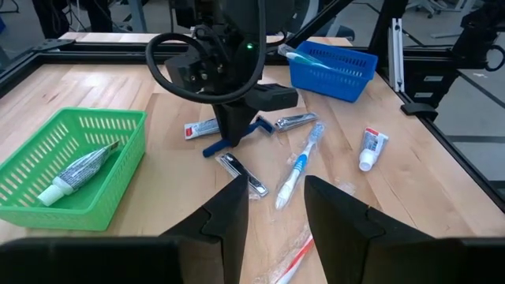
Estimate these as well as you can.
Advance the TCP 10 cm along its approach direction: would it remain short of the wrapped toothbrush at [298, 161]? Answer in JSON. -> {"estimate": true}
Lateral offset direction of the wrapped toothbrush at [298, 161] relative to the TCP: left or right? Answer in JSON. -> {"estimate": "right"}
